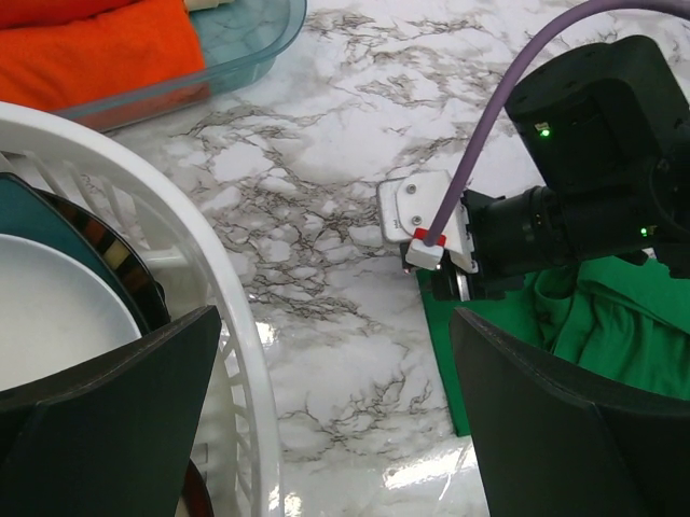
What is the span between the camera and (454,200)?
230 millimetres

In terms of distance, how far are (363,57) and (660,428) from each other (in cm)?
50.2

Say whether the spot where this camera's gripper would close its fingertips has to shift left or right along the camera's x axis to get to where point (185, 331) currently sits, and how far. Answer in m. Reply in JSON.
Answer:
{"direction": "left", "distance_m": 0.040}

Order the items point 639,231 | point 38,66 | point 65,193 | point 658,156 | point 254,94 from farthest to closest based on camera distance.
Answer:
1. point 254,94
2. point 38,66
3. point 65,193
4. point 639,231
5. point 658,156

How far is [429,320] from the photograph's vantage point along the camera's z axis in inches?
16.27

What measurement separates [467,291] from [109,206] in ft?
0.796

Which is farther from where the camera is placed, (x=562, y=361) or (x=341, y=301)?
(x=341, y=301)

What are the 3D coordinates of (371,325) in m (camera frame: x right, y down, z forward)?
(0.022, 0.059, 0.402)

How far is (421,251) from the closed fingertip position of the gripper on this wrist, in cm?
11.1

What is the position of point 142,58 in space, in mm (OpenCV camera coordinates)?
(-178, -179, 364)

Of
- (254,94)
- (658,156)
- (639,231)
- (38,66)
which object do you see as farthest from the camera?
(254,94)

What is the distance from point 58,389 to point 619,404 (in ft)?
0.315

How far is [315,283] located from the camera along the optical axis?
0.402m

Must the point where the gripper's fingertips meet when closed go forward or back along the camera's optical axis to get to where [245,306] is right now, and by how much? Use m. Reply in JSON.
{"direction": "forward", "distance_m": 0.082}

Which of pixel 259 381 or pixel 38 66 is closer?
pixel 259 381

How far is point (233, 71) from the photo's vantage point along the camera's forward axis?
1.189ft

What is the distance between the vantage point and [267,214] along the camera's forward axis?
0.409 meters

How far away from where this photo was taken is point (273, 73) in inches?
17.75

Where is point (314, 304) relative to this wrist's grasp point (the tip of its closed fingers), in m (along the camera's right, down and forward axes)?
(-0.025, 0.019, 0.247)

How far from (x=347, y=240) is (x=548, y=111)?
0.775 ft

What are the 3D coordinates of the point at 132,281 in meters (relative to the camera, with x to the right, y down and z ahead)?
(-0.133, 0.011, 0.259)

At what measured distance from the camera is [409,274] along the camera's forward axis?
1.388ft

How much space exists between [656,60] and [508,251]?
130 millimetres

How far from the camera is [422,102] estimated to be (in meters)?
0.481

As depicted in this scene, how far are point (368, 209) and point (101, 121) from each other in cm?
25.1

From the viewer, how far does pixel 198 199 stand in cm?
39.9

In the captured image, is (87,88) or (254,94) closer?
(87,88)
